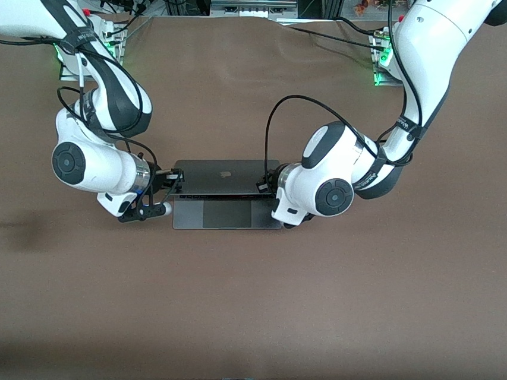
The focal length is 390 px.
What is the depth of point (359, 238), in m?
1.08
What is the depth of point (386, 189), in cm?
72.0
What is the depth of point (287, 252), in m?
1.07
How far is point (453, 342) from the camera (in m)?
1.00
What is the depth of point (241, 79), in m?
1.24
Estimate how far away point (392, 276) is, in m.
1.05
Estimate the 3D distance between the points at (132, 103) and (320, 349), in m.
0.74
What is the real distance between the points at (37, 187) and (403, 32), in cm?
102.3
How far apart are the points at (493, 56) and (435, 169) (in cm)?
49.0
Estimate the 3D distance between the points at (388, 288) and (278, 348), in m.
0.34
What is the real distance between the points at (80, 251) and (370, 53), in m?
1.09
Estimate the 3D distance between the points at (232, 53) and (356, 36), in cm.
42.3
